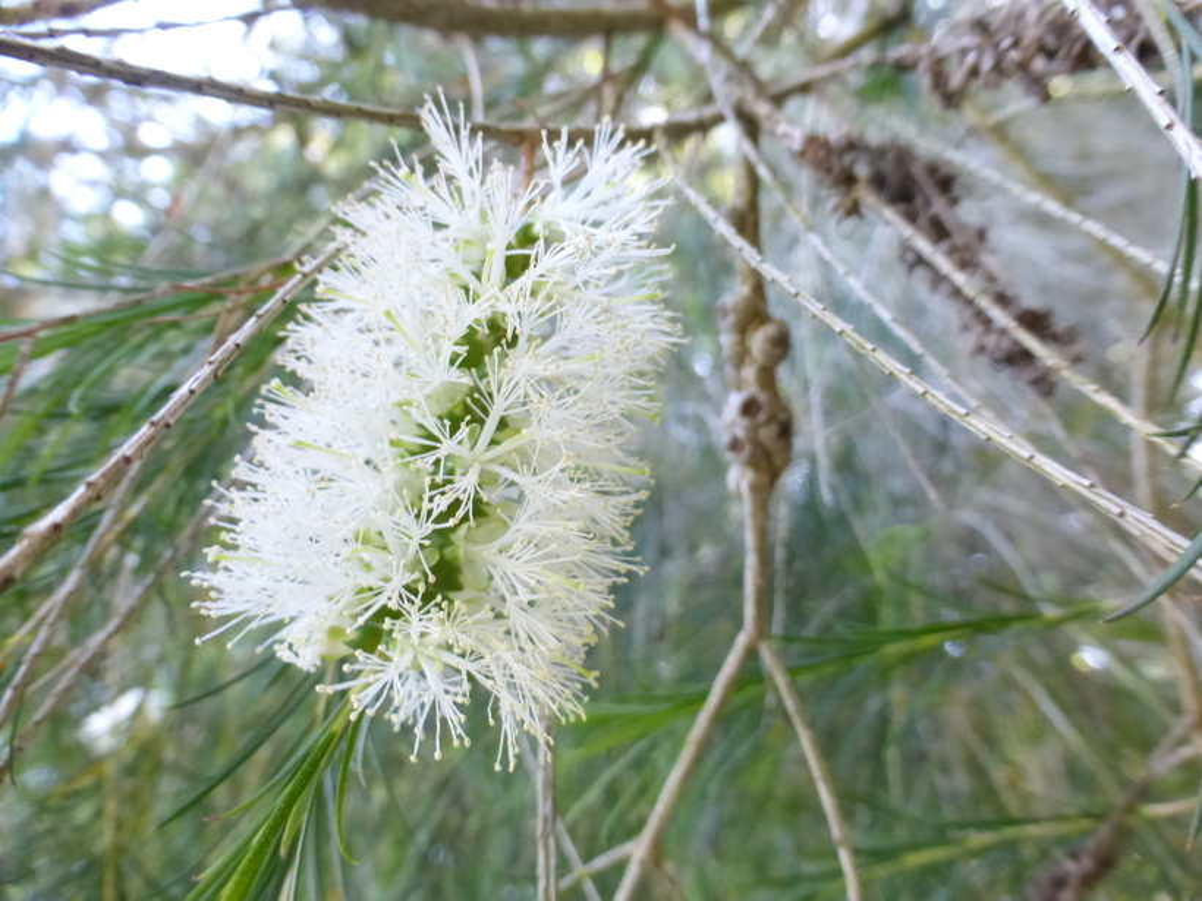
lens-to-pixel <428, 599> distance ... 11.6 centimeters.
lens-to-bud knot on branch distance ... 13.1 centimeters.
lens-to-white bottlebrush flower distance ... 11.4 centimeters.
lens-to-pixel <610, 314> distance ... 12.4 centimeters.
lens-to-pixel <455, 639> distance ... 11.6 centimeters.
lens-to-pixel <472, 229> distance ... 12.3 centimeters.
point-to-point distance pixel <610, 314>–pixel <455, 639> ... 4.0 centimeters.
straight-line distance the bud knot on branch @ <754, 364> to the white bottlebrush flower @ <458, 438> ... 3.8 centimeters.
